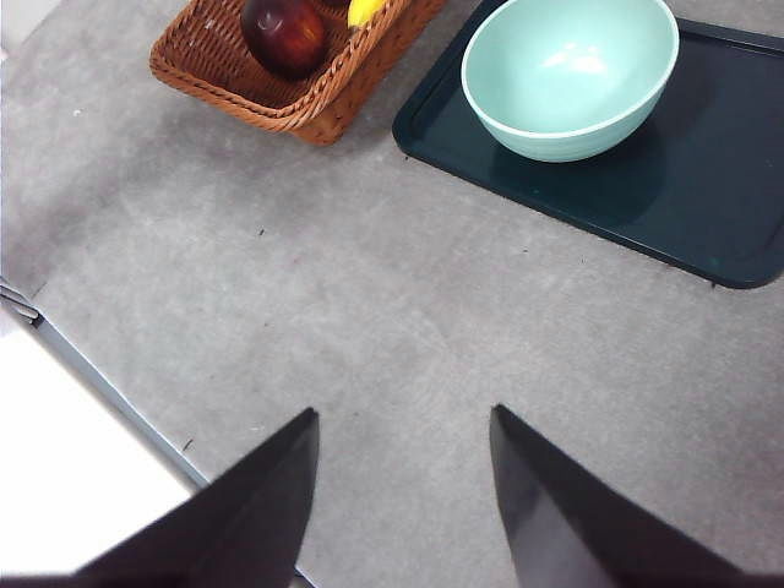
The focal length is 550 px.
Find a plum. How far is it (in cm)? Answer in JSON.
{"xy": [284, 34], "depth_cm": 42.2}
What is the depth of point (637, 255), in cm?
31.8
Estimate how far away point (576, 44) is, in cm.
37.0
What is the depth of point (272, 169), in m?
0.44
